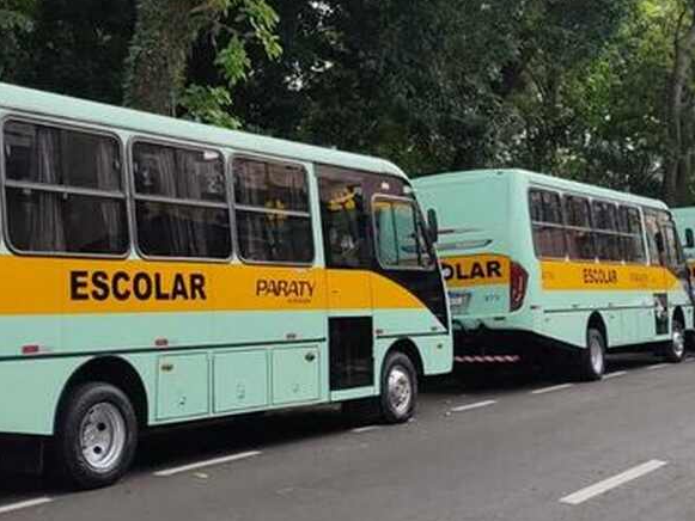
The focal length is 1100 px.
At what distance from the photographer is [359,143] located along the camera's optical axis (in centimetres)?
2090

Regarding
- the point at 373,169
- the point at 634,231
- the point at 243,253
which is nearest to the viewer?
the point at 243,253

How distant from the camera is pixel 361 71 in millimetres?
19600

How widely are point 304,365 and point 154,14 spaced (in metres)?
5.54

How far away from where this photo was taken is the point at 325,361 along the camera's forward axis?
35.5ft

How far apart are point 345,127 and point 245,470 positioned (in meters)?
12.2

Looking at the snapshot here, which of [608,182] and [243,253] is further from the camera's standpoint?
[608,182]

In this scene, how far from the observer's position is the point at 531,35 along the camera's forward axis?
2118 cm

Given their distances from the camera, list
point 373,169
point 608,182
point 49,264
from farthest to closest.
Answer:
point 608,182 > point 373,169 > point 49,264

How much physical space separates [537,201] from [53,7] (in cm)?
898

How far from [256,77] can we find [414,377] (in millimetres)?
8944

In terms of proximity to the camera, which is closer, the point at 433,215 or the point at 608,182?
the point at 433,215

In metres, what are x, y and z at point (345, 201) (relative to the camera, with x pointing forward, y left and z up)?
(11.35, 0.03, 0.61)

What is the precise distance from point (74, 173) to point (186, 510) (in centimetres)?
259

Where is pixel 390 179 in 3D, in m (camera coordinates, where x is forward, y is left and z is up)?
(12.31, -0.47, 0.90)

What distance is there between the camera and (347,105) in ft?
66.8

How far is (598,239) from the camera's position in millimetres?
17579

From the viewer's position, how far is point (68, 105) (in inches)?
316

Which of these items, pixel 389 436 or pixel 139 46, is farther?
pixel 139 46

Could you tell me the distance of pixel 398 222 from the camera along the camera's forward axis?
12287mm

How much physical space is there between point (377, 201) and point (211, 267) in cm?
299

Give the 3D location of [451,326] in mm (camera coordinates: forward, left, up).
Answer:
(14317, -1320, -849)

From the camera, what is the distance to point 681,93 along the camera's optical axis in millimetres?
31961
